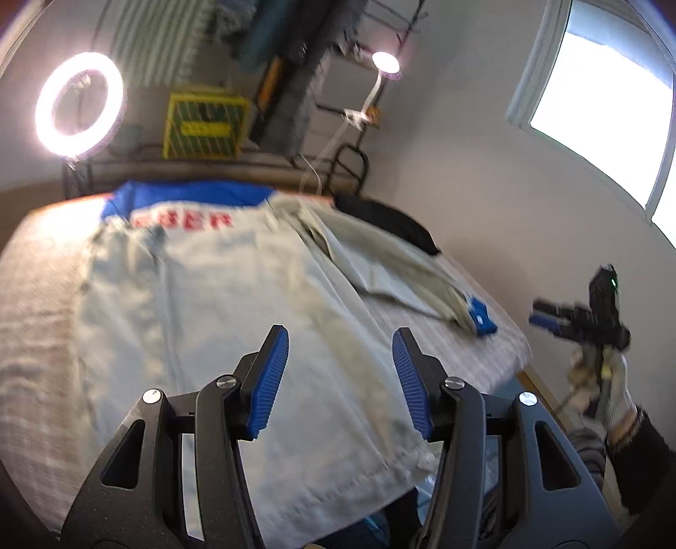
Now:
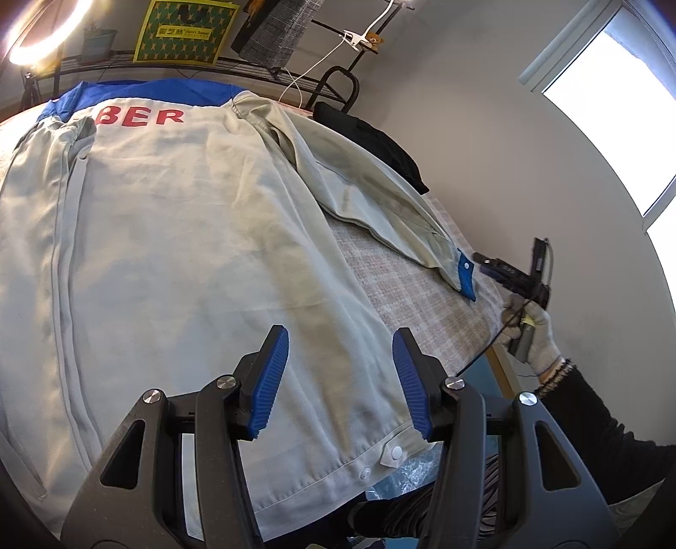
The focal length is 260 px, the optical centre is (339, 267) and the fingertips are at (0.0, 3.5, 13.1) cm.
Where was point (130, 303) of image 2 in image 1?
[225, 365]
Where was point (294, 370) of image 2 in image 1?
[348, 402]
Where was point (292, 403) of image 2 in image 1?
[347, 423]
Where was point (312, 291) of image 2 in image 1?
[355, 348]
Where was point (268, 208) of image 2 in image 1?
[315, 293]
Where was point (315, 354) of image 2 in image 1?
[361, 391]
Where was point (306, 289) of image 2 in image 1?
[351, 347]
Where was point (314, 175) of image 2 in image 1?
[345, 261]
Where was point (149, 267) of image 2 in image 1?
[235, 340]
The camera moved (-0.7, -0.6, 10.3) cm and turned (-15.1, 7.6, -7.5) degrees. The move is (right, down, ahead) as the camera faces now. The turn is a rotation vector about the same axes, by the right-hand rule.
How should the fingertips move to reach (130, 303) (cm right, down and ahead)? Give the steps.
Match in image 1: (225, 365)
Lens distortion: too large to triangulate
Depth ≈ 15.6 cm
Right of the camera ≈ -16.7 cm
Down from the camera ≈ 2.9 cm
Offset = (right, down, depth) - fingertips = (-16.7, 2.9, 15.6) - (0.0, 3.5, 13.1) = (-16.7, -0.6, 2.5) cm
Would the fingertips close on that exact spot? no
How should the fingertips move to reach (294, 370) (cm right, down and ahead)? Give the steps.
Match in image 1: (348, 402)
Lens distortion: too large to triangulate
Depth ≈ 20.0 cm
Right of the camera ≈ -3.7 cm
Down from the camera ≈ 8.5 cm
Offset = (right, down, depth) - fingertips = (-3.7, 8.5, 20.0) - (0.0, 3.5, 13.1) = (-3.7, 5.0, 6.9) cm
Would the fingertips close on that exact spot? no
